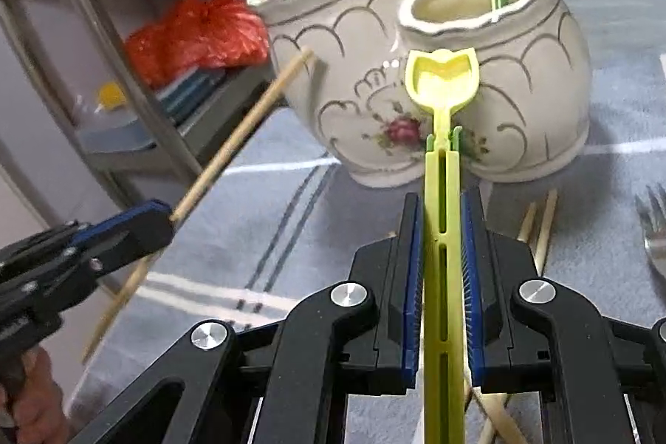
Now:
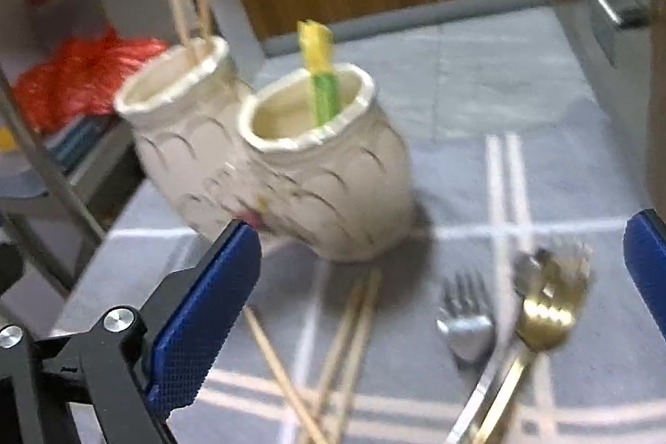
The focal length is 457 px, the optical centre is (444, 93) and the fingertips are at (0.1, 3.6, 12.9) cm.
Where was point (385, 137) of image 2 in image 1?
[571, 30]
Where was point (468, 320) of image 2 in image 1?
out of view
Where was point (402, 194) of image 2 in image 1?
[583, 101]
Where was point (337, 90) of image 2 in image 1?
out of view
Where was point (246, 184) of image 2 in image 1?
[404, 84]
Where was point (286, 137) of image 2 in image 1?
[462, 19]
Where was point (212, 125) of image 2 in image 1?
[365, 15]
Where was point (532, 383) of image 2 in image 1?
out of view
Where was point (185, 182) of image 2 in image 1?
[330, 85]
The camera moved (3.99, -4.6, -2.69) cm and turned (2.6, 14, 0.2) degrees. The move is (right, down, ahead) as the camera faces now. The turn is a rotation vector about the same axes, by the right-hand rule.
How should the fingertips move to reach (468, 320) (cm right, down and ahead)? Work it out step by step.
Same point in image 1: out of view, so can't triangulate
Depth: about 20.6 cm
Right of the camera: about 1.2 cm
Down from the camera: about 11.2 cm
From the fingertips = (right, down, depth) - fingertips = (1.2, 11.2, 20.6) - (0.1, 3.6, 12.9) = (1.1, 7.6, 7.7) cm
Would the fingertips close on that exact spot? no
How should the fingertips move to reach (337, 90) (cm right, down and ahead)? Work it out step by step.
Same point in image 1: out of view, so can't triangulate
Depth: about 27.0 cm
Right of the camera: about -6.5 cm
Down from the camera: about -0.2 cm
From the fingertips = (right, down, depth) - fingertips = (-6.5, -0.2, 27.0) - (0.1, 3.6, 12.9) = (-6.6, -3.8, 14.1) cm
Would the fingertips close on that exact spot? no
